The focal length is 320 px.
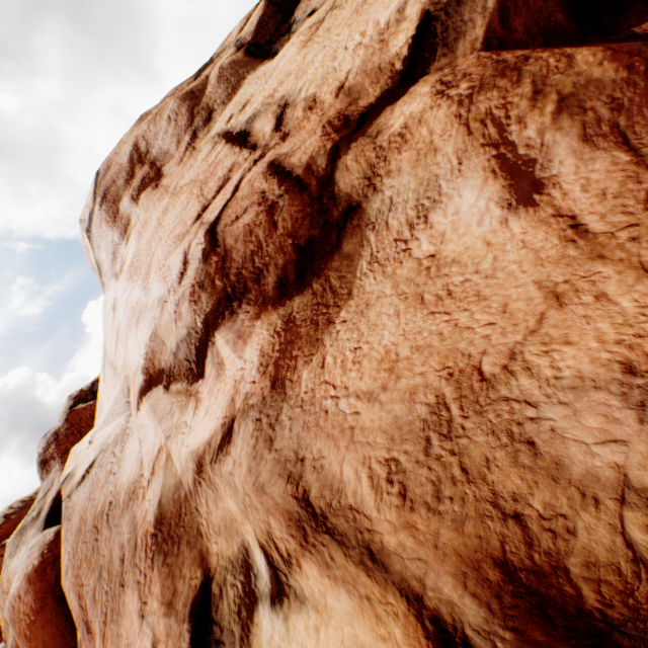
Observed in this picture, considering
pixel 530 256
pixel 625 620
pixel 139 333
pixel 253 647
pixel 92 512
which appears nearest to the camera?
pixel 625 620

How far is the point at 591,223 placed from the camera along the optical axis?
6.34ft

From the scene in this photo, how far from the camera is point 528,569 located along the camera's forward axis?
128cm

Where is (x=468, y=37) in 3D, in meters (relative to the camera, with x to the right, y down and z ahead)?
(1.34, -2.66, 3.02)

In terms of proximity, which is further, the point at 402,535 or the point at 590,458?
the point at 402,535

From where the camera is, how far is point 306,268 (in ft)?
10.5

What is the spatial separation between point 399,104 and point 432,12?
0.91 metres

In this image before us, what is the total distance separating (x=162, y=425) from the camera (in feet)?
11.7

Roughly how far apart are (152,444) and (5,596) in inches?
404

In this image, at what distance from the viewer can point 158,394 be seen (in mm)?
3922

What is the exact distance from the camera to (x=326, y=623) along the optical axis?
6.58ft

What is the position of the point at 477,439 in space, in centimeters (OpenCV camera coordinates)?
(75, 57, 159)

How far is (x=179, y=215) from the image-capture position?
5.15 m

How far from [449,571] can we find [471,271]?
1776mm

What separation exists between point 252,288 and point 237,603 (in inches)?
108

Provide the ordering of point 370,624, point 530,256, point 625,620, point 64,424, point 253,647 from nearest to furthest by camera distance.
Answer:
point 625,620, point 370,624, point 530,256, point 253,647, point 64,424

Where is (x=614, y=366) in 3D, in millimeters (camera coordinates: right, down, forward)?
(1290, 187, 1440)

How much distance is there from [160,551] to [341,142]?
444 centimetres

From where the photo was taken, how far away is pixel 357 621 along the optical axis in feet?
6.09

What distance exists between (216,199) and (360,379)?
3.61 m

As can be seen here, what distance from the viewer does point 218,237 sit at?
12.1 ft

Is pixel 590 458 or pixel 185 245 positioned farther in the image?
pixel 185 245

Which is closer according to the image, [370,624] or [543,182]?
[370,624]
